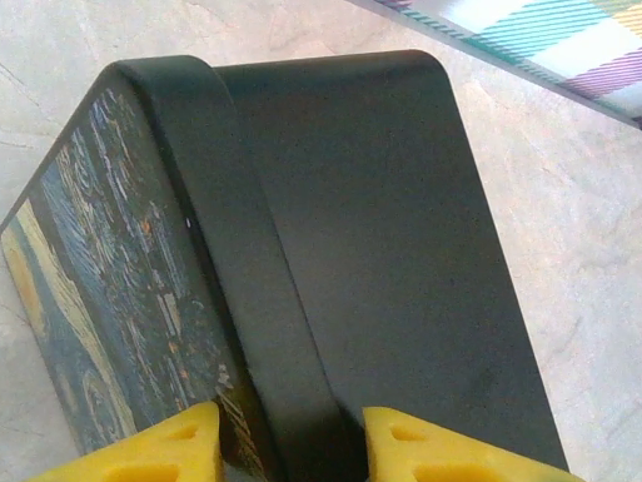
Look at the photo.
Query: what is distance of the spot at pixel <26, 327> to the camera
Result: 209 millimeters from the camera.
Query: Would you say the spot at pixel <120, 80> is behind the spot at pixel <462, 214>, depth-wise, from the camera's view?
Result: No.
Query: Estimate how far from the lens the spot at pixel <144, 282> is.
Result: Close to 94 millimeters.
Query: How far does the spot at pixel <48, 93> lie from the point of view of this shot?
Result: About 229 millimeters.
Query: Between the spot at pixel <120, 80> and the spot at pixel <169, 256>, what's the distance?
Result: Around 30 millimeters.
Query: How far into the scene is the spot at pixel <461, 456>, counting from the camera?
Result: Its depth is about 72 millimeters.
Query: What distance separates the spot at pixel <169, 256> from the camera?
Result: Somewhere near 83 millimeters.
